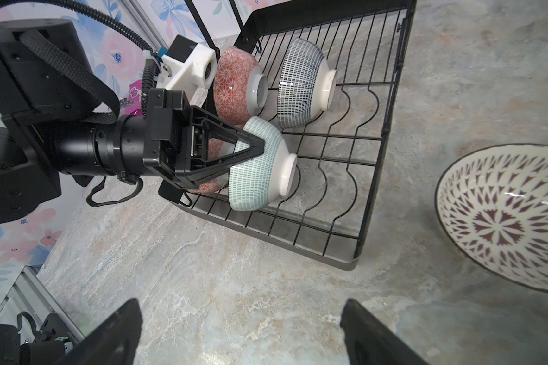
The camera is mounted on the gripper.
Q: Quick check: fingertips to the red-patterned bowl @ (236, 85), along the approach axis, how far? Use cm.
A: Roughly 29.1 centimetres.
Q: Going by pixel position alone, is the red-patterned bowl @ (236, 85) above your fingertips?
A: Yes.
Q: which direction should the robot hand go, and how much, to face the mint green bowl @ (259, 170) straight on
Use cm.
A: 1.4 centimetres right / 0.3 centimetres up.
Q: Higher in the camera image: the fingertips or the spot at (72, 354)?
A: The fingertips.
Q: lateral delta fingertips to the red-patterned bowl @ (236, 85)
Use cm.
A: 1.5 centimetres left.
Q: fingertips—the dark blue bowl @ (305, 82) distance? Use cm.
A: Roughly 26.5 centimetres.
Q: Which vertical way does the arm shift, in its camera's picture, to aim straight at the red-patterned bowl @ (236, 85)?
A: Up.
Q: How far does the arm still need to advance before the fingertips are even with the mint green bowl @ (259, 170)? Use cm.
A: Roughly 15.0 centimetres.
